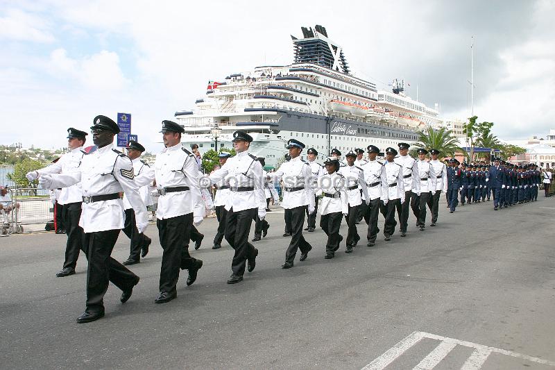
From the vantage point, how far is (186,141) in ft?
144

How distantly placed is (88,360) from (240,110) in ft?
134

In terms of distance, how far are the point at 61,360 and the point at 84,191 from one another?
6.82 feet

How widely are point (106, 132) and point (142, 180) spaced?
2.61ft

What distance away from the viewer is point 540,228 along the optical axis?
40.9 ft

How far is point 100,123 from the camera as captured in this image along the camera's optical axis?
202 inches

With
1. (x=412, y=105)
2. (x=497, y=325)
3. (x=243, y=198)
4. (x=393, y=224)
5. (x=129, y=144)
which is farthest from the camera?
(x=412, y=105)

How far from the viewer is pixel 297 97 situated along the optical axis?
4834 centimetres

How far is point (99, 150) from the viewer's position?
5180 millimetres

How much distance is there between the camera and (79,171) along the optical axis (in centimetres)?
568

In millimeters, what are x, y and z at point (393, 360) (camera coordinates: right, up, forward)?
(941, -1430, 3641)

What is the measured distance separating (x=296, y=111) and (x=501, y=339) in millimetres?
42633

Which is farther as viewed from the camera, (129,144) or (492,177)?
(492,177)

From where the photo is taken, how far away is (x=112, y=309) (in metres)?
5.10

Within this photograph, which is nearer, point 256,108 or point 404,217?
point 404,217

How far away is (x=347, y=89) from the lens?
6016 centimetres

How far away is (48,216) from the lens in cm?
1451

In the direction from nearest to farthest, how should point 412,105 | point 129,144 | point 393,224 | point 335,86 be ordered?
point 129,144 → point 393,224 → point 335,86 → point 412,105

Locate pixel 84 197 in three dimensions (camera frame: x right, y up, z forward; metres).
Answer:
(-2.24, -0.14, 5.17)

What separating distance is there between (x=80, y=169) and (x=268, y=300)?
275 cm

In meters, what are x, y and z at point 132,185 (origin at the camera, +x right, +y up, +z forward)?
(-1.71, 0.00, 5.27)

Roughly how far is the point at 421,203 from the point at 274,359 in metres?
9.75

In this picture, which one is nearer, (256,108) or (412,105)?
(256,108)
